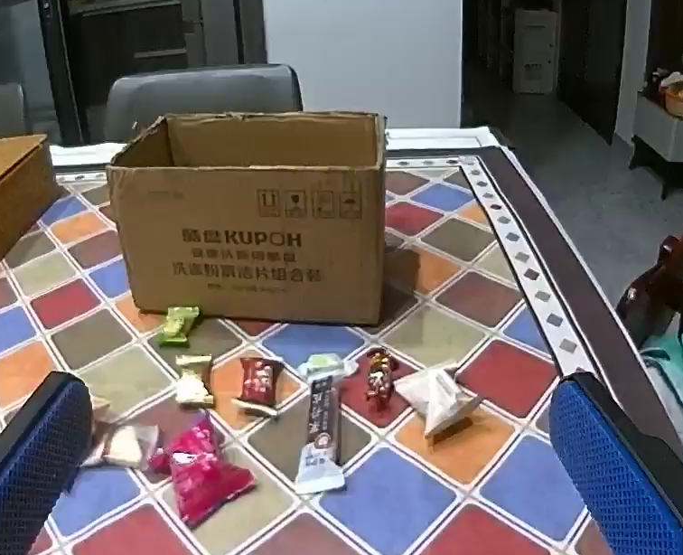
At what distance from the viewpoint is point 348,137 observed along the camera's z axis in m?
0.541

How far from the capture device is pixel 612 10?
2542 mm

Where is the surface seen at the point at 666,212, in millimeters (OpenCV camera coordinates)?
(1411, -240, 2115)

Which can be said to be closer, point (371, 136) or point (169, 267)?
point (169, 267)

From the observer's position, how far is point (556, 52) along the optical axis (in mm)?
3357

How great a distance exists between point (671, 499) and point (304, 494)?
31.1 centimetres

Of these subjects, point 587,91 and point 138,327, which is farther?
point 587,91

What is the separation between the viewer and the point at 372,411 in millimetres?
411

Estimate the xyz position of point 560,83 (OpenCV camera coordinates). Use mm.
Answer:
(1505, -1276, 3416)

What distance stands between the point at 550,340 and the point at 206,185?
31.9 cm

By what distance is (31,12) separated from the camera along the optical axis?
1560 millimetres

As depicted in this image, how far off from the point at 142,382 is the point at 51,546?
166 millimetres

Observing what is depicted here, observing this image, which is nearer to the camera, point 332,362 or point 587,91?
point 332,362

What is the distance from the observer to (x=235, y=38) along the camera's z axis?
1609 mm

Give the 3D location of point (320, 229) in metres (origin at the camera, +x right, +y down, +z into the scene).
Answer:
(-0.017, -0.038, 0.439)

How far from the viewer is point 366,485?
35.6cm

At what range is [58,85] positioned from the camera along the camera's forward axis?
168.5cm

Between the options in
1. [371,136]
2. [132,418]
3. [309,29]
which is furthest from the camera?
[309,29]

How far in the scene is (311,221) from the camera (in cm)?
43.6

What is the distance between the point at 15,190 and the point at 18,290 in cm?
16.7

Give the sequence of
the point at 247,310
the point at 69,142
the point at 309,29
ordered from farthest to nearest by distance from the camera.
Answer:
the point at 69,142 → the point at 309,29 → the point at 247,310

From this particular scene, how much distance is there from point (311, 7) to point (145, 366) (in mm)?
1339

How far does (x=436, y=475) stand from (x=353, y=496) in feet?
0.189
